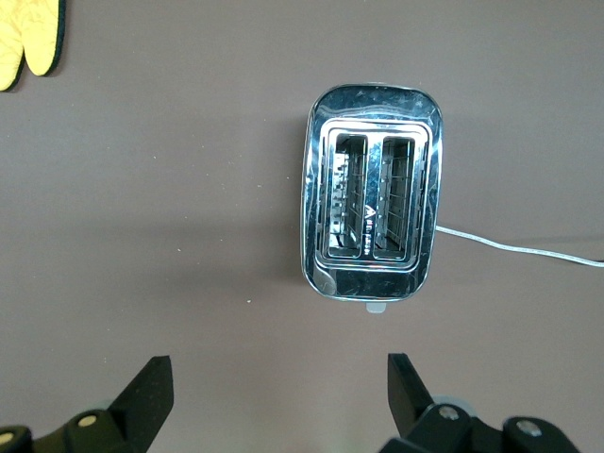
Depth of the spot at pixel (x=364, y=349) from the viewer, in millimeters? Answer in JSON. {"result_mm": 628}
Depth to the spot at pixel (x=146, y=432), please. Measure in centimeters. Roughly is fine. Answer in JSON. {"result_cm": 13}
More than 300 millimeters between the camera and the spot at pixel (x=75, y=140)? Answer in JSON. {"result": true}
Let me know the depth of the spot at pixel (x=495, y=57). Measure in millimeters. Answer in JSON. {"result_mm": 552}
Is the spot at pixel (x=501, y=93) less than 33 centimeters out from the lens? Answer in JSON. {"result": false}
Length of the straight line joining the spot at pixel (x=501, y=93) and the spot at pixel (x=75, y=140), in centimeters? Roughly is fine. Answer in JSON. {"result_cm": 68}
